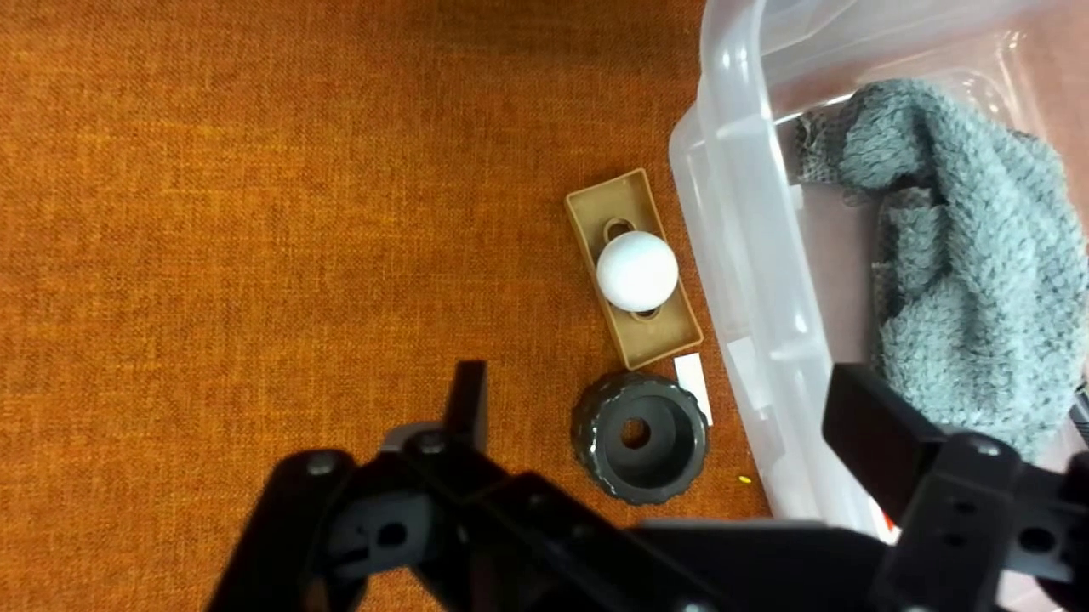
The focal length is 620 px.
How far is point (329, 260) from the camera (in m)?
0.290
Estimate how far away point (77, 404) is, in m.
0.275
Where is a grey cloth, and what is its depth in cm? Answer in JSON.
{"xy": [981, 270], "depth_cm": 25.9}
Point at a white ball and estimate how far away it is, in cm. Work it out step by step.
Pixel: (636, 262)
Endpoints: (596, 271), (677, 271)
Span in the image = 677 - 596 = 81 px
Physical span ~ 3.6 cm
Depth = focal length * physical span / span in the image = 620 * 3.6 / 81 = 27.6 cm
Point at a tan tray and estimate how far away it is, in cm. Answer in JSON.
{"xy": [610, 209], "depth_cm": 30.5}
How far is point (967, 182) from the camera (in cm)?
26.0
